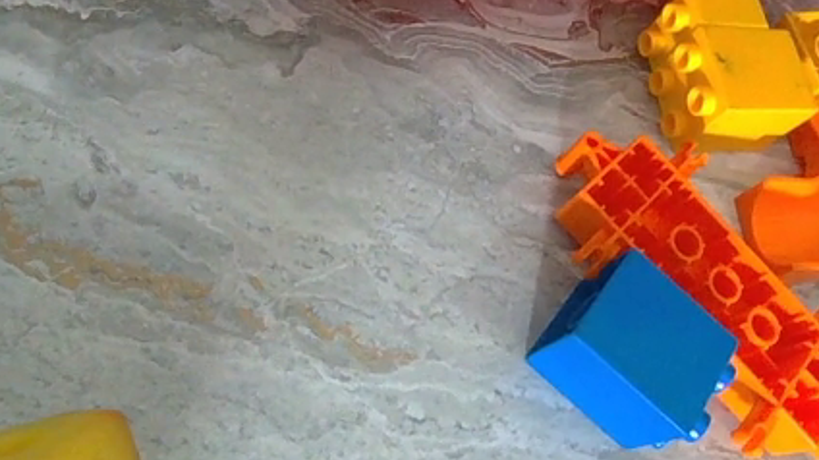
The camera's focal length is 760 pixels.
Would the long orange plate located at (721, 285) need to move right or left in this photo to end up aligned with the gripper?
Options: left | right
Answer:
left
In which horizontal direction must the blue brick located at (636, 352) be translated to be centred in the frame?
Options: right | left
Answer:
left
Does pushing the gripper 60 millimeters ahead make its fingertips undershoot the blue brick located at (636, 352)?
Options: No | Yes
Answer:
Yes
